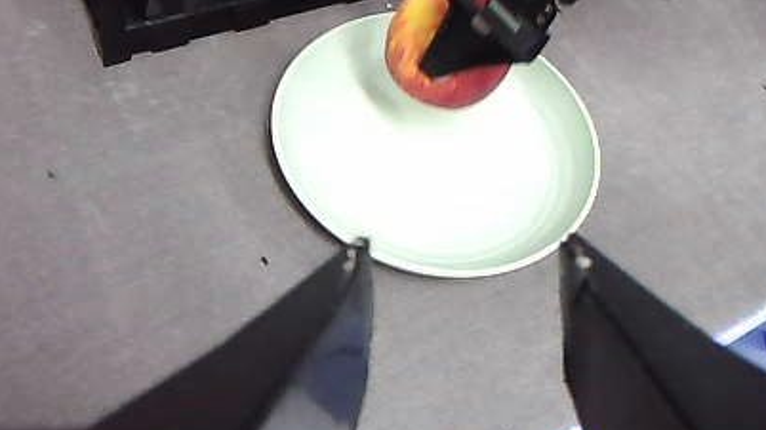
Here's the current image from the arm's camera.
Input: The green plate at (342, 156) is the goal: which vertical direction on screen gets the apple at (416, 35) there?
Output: down
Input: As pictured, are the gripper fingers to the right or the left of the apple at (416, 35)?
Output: right
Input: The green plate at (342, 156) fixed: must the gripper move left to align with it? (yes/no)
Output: yes
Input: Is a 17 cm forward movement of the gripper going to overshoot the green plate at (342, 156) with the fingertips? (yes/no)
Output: no
